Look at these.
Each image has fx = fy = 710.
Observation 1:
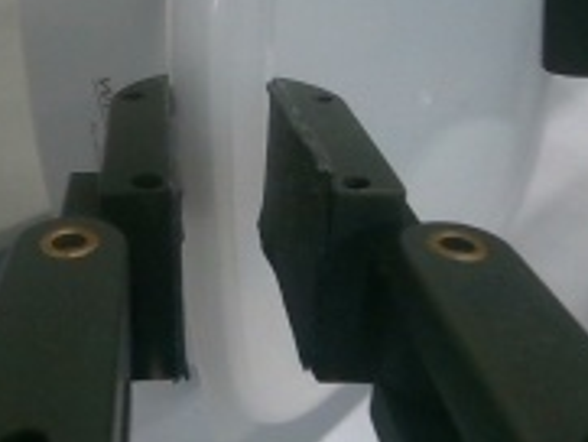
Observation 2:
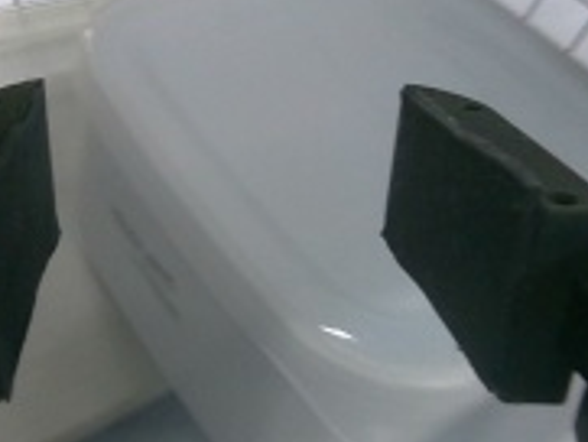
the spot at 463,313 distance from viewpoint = 9.8 centimeters
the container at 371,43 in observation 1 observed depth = 15.8 centimeters
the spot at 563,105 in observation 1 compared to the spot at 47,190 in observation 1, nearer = the spot at 47,190 in observation 1
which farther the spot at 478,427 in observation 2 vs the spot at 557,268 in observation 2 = the spot at 478,427 in observation 2
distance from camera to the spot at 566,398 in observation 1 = 6.0 centimeters
